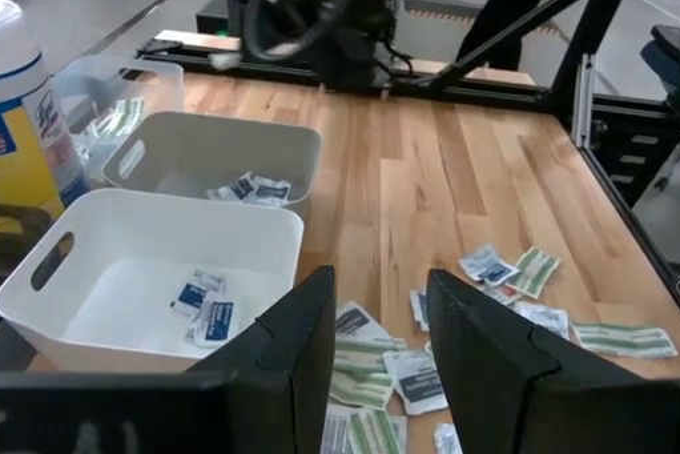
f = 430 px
The axial distance from the jaws to the grey tray located at (300, 149) is 39.4 cm.
For alignment with the white tray located at (47, 264), the direction of travel is left.
Compared with the jaws, the grey tray located at (300, 149) is off to the left.
The range from the camera to the white tray located at (47, 264) is 32.7 cm.
